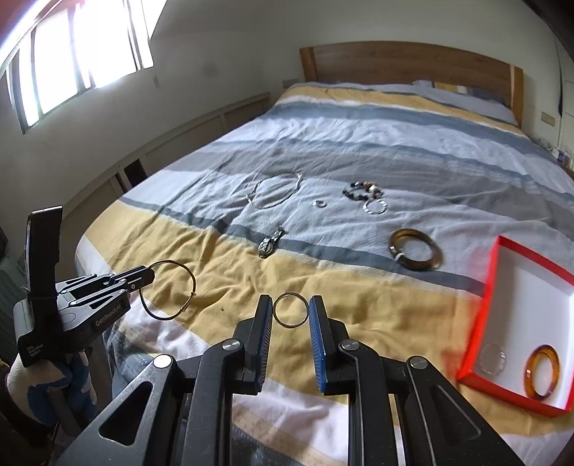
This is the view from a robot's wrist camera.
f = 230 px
Q: Give me the range from the camera to point (323, 411). Measure in millimetres. Roughly is fine.
A: 157
Q: Could you tell me how far apart point (391, 166) and point (311, 357) really are? Measure in millimetres. Roughly is fine.
A: 442
Q: How far away does point (302, 365) sit from the point where this was shot? Measure in millimetres. Roughly is fine.
A: 189
Q: Which is the far one, point (287, 361) or point (142, 314)?
A: point (142, 314)
Q: How far into the scene is point (311, 357), counting from the camera? Measure in millimetres. Roughly is fine.
A: 192
Q: Estimate the camera's range to point (391, 166). Measure in millimetres. Roughly is fine.
A: 463
Q: What's the camera's distance to point (470, 229)? Measure in millimetres. Roughly is fine.
A: 276
Q: how far point (302, 365) from point (287, 361)
Measure in millimetres. Roughly is fine.
A: 15
